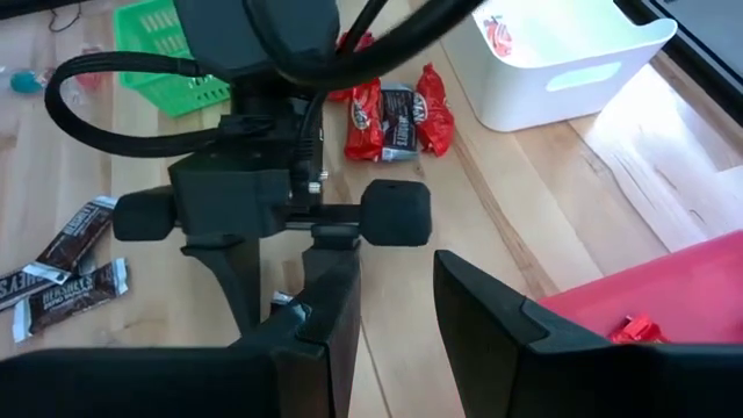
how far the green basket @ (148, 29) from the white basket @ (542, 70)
Approximately 36.9 centimeters.

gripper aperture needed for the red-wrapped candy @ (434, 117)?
Just about 2.8 centimeters.

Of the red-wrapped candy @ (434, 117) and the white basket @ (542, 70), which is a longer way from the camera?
I'd go with the red-wrapped candy.

